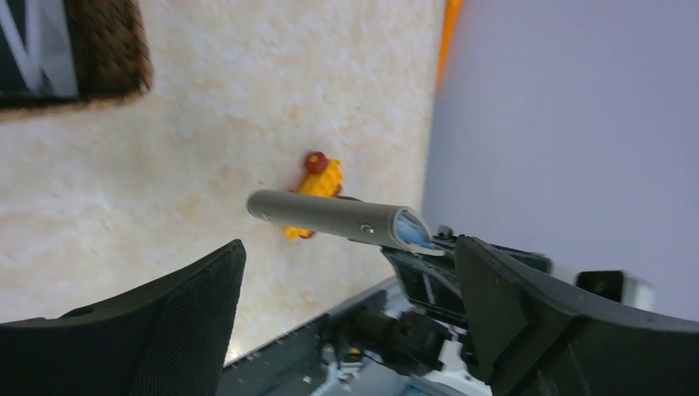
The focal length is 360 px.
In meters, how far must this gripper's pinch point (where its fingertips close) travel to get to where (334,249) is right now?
0.38

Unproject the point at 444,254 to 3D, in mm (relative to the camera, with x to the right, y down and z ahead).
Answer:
(62, 39, 247)

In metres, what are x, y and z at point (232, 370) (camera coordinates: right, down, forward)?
(-0.134, 0.189, 0.387)

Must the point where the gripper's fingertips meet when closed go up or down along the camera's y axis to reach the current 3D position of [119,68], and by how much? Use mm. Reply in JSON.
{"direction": "up", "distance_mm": 97}

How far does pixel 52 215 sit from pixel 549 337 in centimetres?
28.9

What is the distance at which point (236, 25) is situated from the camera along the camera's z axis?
32.7cm

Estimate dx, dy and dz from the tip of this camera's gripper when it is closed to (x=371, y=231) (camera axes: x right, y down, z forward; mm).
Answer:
(8, -2, 34)

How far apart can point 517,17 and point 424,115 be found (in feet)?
0.90

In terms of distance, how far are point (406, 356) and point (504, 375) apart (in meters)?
0.43

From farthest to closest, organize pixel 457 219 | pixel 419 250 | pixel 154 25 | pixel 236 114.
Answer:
pixel 457 219, pixel 236 114, pixel 154 25, pixel 419 250

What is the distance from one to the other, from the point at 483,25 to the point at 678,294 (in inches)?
24.33

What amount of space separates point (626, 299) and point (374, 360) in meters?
0.50

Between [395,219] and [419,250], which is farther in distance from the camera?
[419,250]

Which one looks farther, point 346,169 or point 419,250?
point 346,169

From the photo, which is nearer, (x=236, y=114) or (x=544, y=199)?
(x=236, y=114)

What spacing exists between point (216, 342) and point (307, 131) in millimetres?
345

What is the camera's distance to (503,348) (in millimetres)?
102

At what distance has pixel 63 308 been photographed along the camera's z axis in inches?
9.68

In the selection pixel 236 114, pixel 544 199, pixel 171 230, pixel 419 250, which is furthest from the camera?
pixel 544 199

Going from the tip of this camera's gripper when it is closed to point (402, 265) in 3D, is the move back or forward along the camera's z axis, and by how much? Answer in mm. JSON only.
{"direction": "forward", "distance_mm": 109}

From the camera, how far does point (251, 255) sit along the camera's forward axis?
38.8cm

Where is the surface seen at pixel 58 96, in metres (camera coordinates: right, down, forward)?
(-0.181, -0.062, 0.215)

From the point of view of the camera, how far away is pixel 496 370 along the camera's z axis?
0.11 metres

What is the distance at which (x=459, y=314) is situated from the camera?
273mm

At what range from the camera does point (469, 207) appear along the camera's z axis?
789 mm

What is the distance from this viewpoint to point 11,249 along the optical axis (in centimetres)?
21.9

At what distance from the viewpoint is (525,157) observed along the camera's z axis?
72.1 cm
